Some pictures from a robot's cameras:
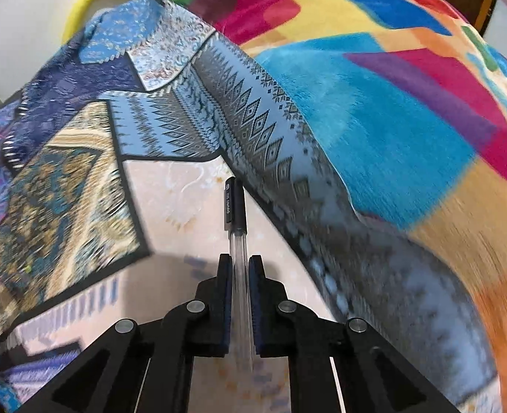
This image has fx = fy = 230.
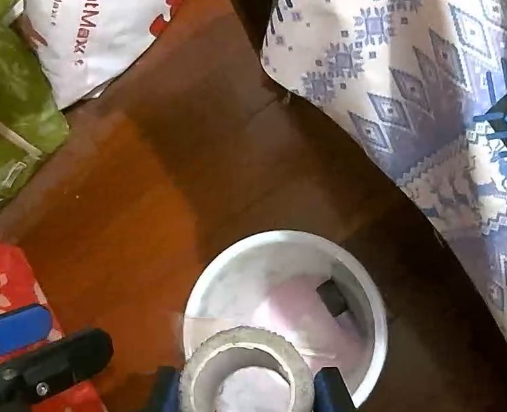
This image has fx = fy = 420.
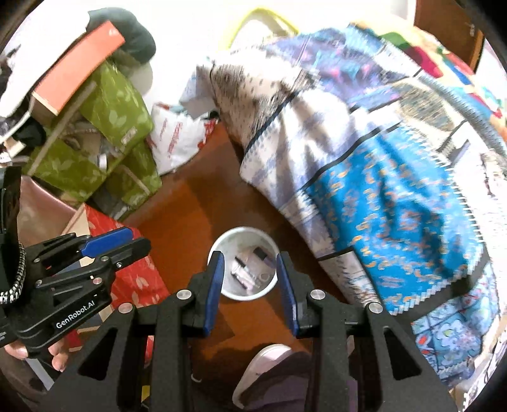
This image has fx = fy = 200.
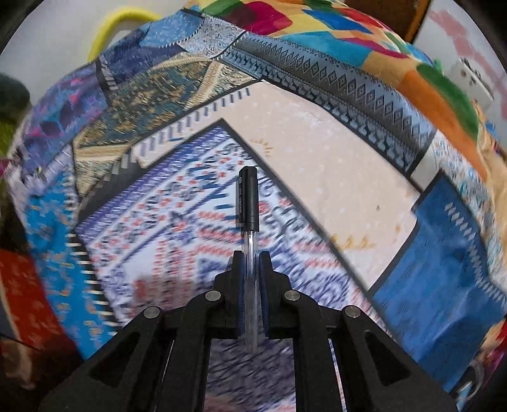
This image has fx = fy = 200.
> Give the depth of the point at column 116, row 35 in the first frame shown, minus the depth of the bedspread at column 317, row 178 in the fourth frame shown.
4.7 inches.
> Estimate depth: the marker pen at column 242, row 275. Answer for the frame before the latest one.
~24.2 inches.
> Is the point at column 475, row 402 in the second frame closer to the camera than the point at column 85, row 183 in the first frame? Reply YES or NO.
NO.
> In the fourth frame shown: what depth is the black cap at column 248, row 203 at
~5.1 inches.
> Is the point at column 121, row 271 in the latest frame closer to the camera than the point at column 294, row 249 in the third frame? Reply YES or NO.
YES.
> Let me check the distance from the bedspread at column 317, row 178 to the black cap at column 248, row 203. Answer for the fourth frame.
~2.5 inches.
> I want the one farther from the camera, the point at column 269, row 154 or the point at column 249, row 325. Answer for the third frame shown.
The point at column 249, row 325.
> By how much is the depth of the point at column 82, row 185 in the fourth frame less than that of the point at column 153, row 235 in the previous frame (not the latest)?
23.9 inches.
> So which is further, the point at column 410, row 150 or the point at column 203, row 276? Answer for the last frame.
The point at column 410, row 150.
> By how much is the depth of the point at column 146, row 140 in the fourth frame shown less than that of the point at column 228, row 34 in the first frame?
2.3 inches.
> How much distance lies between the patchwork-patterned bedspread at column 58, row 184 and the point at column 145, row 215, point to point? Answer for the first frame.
~4.5 inches.
